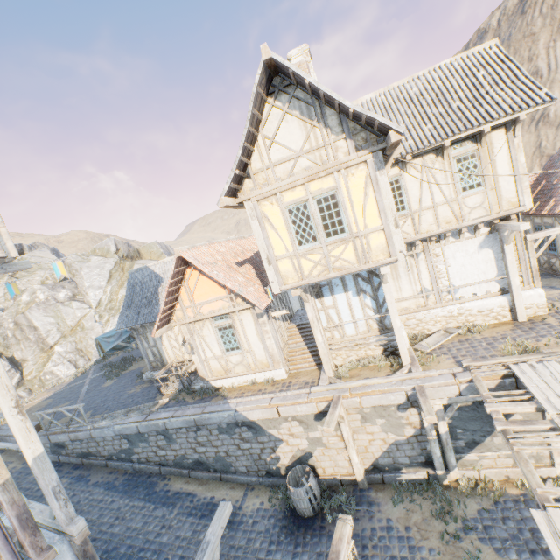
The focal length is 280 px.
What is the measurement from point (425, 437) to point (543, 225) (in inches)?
458

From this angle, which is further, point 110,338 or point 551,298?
point 110,338

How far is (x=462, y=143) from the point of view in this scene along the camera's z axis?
9.48 meters

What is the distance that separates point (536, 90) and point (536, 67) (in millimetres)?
62563

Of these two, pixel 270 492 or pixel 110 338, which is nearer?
pixel 270 492

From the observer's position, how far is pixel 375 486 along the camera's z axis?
9445 mm

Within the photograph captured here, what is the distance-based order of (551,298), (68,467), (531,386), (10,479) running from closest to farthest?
(10,479)
(531,386)
(551,298)
(68,467)

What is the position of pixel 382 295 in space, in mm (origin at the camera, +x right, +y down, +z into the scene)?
(3781, 563, 10297)

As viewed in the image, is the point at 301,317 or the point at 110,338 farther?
the point at 110,338

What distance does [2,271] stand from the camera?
6.10m

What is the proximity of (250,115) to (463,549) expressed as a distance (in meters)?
12.3

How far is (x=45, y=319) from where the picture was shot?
32438mm

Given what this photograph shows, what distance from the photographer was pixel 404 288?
11.5 metres

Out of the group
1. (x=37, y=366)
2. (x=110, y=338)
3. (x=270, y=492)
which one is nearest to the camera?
(x=270, y=492)

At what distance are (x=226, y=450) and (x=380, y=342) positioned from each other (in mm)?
7287

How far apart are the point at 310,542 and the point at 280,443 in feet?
9.22

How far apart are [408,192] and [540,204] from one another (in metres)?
8.52

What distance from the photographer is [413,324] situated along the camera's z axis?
38.0 ft

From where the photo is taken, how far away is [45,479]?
5992mm

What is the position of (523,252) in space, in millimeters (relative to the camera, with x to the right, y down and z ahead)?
(8928, -1010, 10258)

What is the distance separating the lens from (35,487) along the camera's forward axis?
12203mm

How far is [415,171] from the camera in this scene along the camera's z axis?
32.8ft

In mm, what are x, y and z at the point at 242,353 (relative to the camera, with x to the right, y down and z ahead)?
(-1600, 3143, 12047)
